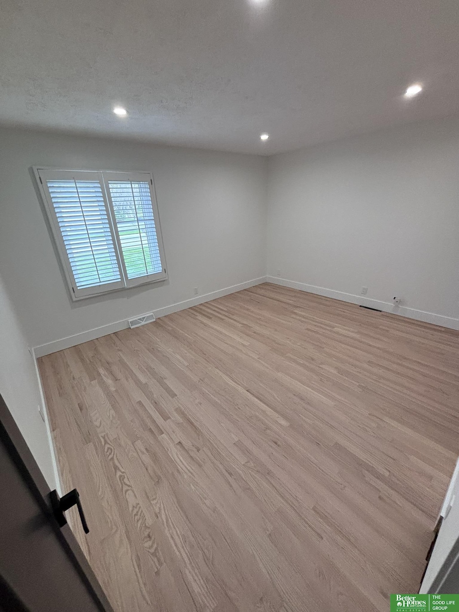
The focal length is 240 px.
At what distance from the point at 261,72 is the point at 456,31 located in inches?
40.8

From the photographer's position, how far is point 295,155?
401 centimetres

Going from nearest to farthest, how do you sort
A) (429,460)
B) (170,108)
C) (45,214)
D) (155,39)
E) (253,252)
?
(155,39), (429,460), (170,108), (45,214), (253,252)

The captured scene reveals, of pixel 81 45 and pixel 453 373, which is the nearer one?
pixel 81 45

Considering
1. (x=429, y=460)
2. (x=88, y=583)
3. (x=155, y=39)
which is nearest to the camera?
(x=88, y=583)

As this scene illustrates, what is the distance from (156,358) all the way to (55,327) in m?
1.35

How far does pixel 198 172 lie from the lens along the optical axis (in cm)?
363

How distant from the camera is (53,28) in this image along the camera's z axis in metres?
1.10

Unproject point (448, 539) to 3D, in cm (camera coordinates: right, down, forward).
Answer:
(64, 68, 69)

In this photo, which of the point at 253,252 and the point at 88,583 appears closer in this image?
the point at 88,583

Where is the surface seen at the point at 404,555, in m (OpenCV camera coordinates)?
(0.84, 1.20, 1.13)

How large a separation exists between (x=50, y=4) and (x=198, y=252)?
9.96ft

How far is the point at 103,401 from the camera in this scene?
2129 mm

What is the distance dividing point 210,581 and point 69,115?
335 cm

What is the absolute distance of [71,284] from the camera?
2867mm

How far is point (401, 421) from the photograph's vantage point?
182 centimetres

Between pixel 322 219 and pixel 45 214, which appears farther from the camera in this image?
pixel 322 219

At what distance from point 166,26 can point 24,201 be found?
7.43 feet

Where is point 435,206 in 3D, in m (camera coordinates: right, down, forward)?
(2.52, -1.22, 2.89)

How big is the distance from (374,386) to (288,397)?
826 mm

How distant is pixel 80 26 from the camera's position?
1099mm

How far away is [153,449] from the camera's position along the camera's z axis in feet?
5.52

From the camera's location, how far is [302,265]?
448 cm
